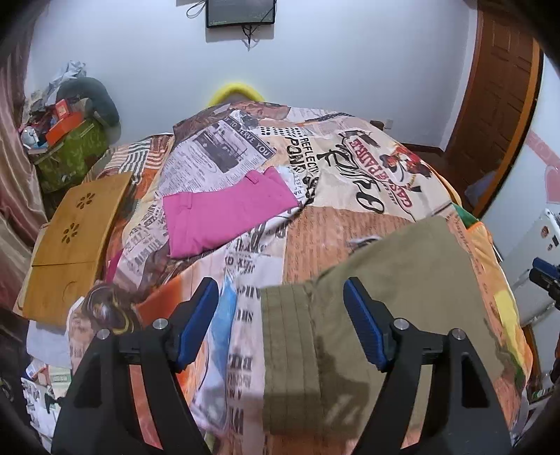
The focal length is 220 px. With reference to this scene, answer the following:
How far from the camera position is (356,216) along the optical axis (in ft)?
1.20

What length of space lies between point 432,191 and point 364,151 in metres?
0.21

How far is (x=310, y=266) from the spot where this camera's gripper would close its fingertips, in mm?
179

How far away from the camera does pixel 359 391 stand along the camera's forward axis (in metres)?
0.14

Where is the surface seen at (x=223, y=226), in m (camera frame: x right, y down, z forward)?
(-0.102, 0.002, 0.367)

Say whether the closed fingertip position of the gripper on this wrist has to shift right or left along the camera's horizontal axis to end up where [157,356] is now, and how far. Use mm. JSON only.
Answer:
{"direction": "left", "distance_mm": 42}

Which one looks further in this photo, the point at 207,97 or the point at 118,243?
the point at 207,97

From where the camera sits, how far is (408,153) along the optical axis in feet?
1.65

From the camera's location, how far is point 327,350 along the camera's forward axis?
0.19 metres

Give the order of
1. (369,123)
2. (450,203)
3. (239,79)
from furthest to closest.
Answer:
(239,79), (369,123), (450,203)

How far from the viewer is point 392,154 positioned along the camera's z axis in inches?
19.69

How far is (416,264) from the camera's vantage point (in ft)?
0.91

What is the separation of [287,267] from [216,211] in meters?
0.19

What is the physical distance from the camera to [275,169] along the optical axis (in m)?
0.47

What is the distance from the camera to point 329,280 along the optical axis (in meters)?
0.24

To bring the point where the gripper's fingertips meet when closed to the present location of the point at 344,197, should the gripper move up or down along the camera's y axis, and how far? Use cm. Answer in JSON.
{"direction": "up", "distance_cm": 8.7}

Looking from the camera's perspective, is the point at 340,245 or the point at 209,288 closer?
the point at 209,288

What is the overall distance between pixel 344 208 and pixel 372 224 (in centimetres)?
6.0

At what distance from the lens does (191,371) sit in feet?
0.72

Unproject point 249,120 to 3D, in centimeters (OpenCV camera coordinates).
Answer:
(-9.5, -30.7, 57.3)

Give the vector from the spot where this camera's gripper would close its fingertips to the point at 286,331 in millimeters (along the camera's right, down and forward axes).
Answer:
(6, 72, 68)

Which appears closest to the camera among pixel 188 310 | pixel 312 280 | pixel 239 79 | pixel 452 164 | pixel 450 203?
pixel 188 310

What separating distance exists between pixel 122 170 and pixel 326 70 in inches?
52.99

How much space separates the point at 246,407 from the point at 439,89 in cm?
237.8

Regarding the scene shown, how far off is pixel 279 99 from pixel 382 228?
1.28 metres

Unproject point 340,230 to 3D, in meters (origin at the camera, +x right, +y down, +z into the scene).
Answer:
(0.097, 0.008, 0.344)

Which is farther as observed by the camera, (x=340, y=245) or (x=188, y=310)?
(x=340, y=245)
